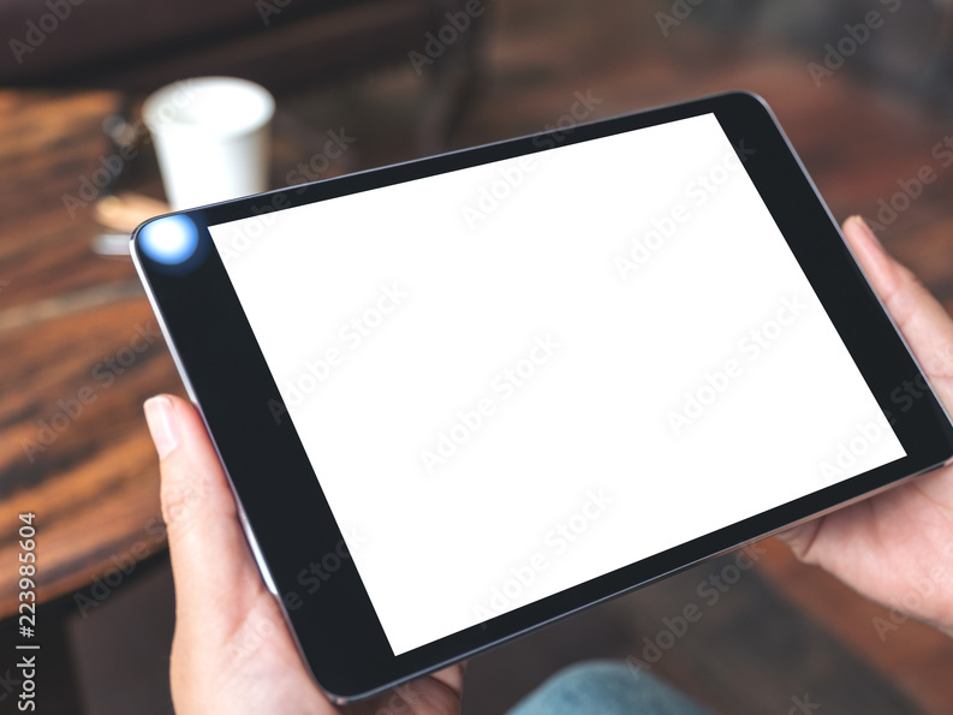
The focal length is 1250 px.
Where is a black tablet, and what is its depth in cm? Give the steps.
Position in the image: (529, 376)
Opposite edges: (210, 430), (889, 322)
Size in pixels = sqrt((889 - 210)**2 + (430 - 322)**2) = 688 px
Physical size ~ 22.3 cm
Depth = focal length * physical size / size in pixels = 1250 * 22.3 / 688 = 40.5 cm
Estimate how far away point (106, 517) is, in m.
0.470
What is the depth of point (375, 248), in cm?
39.9
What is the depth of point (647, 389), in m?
0.421
